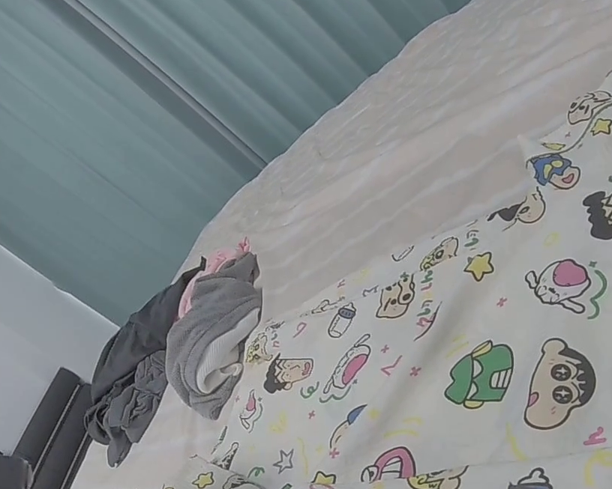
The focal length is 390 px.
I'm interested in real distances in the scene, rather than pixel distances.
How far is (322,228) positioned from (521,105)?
33.3cm

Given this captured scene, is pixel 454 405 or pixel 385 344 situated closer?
pixel 454 405

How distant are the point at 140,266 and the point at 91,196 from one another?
496mm

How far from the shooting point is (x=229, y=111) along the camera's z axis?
1622mm

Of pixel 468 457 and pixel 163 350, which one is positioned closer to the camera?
pixel 468 457

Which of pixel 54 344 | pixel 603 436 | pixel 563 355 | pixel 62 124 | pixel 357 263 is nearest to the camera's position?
pixel 603 436

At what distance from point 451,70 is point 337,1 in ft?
2.857

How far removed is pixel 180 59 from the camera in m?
1.508

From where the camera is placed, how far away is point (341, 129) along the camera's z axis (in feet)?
3.290

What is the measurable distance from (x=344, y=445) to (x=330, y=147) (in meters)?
0.799

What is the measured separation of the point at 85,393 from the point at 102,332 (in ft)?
1.522

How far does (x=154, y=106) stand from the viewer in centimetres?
162.6

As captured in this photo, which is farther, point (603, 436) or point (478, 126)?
point (478, 126)

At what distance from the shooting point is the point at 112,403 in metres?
0.634

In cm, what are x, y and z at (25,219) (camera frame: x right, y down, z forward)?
(-165.9, -19.5, 202.5)

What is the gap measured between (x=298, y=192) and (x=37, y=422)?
2132 mm

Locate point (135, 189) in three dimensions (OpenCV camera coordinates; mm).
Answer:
(-856, -290, 1884)

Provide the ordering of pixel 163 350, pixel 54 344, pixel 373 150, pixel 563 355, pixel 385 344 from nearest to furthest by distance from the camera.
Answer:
1. pixel 563 355
2. pixel 385 344
3. pixel 373 150
4. pixel 163 350
5. pixel 54 344

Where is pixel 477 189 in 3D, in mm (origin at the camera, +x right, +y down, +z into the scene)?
(172, -59, 375)

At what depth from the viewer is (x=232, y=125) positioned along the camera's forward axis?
1.656 metres

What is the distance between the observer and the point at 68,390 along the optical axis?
206.8 cm

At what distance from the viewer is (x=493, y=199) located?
34.4 centimetres

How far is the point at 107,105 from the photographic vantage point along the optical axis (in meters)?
1.637
